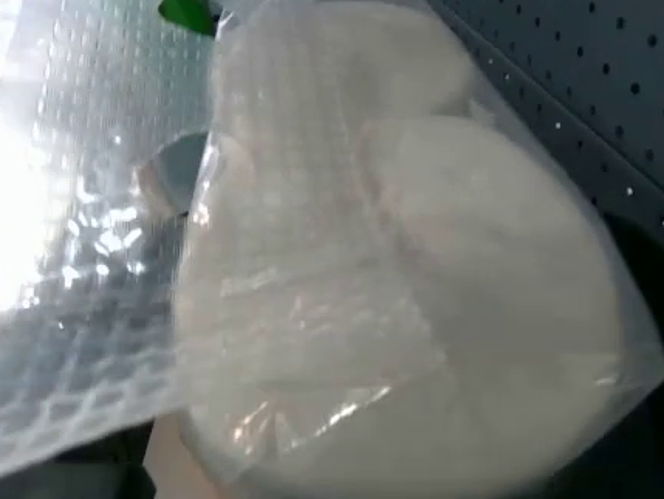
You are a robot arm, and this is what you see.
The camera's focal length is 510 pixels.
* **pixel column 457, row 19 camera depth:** 433 mm
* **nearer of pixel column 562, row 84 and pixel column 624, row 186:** pixel column 624, row 186
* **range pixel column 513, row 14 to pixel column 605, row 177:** 145 mm
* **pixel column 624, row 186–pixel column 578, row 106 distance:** 60 mm
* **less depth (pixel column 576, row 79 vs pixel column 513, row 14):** pixel column 576, row 79
